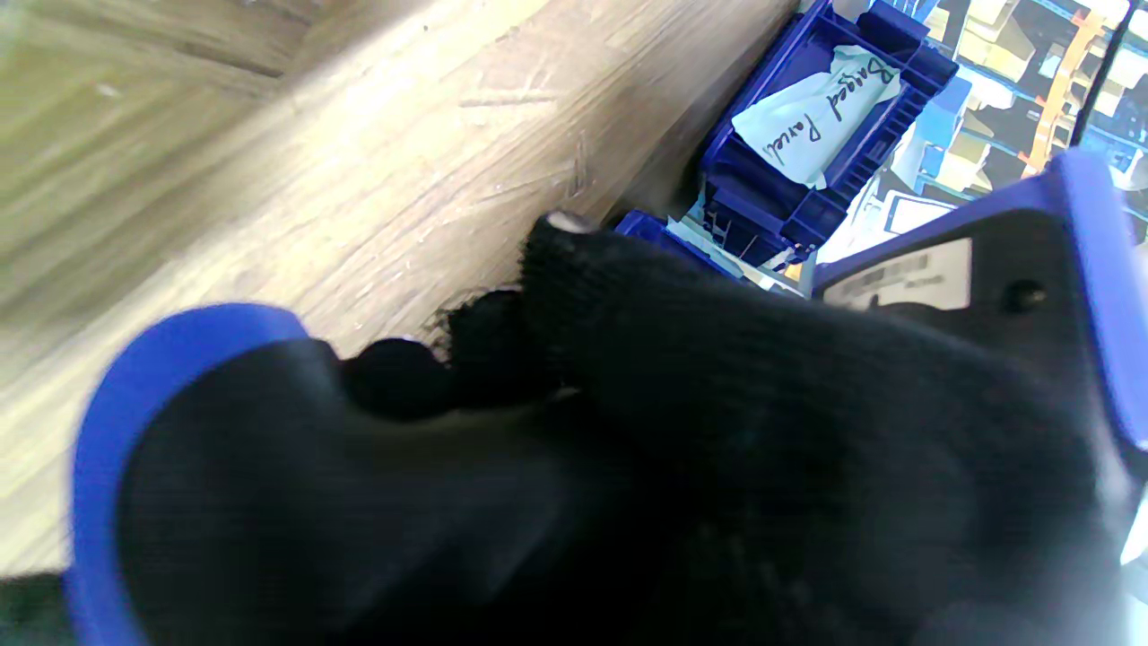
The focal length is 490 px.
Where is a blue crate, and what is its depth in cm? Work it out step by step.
Position in the image: (750, 213)
Edge pixels: (750, 80), (873, 174)
Apparent size = sqrt((873 - 750)^2 + (174 - 80)^2) = 155 px
Physical size: about 13.3 cm
Depth = focal length * physical size / apparent size = 490 * 13.3 / 155 = 42.0 cm
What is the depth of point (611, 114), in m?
0.244
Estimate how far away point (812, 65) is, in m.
0.434
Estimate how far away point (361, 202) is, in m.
0.138
